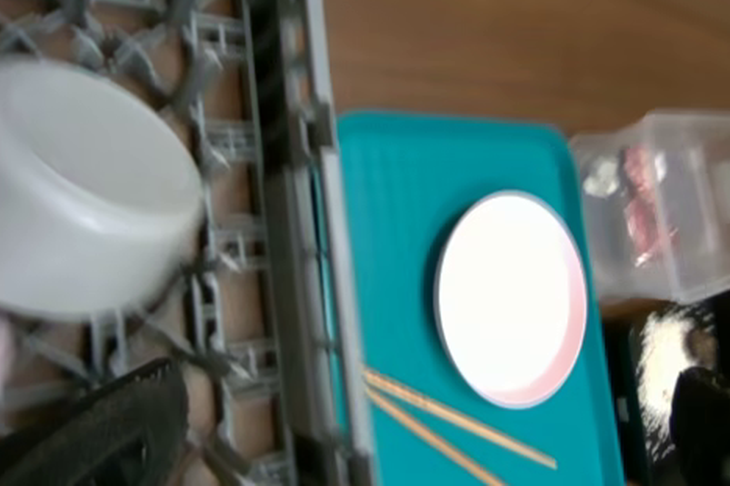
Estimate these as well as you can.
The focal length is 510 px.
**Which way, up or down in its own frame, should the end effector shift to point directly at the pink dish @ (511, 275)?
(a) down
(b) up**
a

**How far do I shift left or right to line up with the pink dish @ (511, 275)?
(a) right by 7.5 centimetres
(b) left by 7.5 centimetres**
a

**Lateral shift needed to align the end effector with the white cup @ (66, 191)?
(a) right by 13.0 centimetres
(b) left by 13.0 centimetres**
b

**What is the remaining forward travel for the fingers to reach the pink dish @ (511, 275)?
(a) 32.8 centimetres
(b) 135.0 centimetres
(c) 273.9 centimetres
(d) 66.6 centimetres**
a

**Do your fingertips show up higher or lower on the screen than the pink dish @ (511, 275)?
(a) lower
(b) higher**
a

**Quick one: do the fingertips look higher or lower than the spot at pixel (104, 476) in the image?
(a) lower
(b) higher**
b

